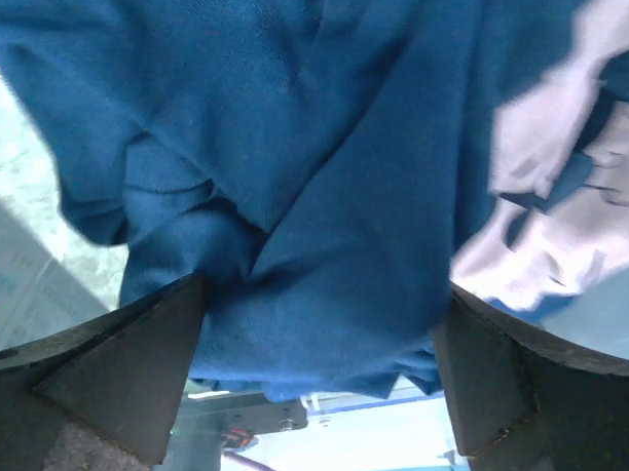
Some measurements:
between point <412, 42> and point <20, 188> which is further from camera
Options: point <20, 188> | point <412, 42>
point <20, 188>
What distance separates point <594, 256> from the camera?
Options: 9.7 centimetres | 6.0 centimetres | 15.9 centimetres | 26.0 centimetres
15.9 centimetres
How much more distant from the viewpoint is the dark blue t-shirt at <330, 143> than point <45, 353>?
Options: 3.9 centimetres | 6.5 centimetres
3.9 centimetres
What is the direct line distance between point <45, 353> and point <588, 250>?
Options: 62.7 centimetres | 41.5 centimetres | 18.2 centimetres | 27.5 centimetres
18.2 centimetres
How far would I have to move to get from point <412, 42> to the dark blue t-shirt at <330, 143> in a straight line?
Options: 6.6 centimetres | 3.4 centimetres | 12.8 centimetres
3.4 centimetres
Between point <588, 250> and point <338, 74>, which is nearer the lens?
Options: point <588, 250> | point <338, 74>
point <338, 74>
Point <591, 75> from point <594, 256>, distance?
Options: 11.2 centimetres | 7.7 centimetres | 5.2 centimetres | 16.5 centimetres
7.7 centimetres
Give an estimate of the distance between point <338, 74> and point <20, 188>.
Options: 12.8 centimetres | 7.7 centimetres | 21.2 centimetres
12.8 centimetres
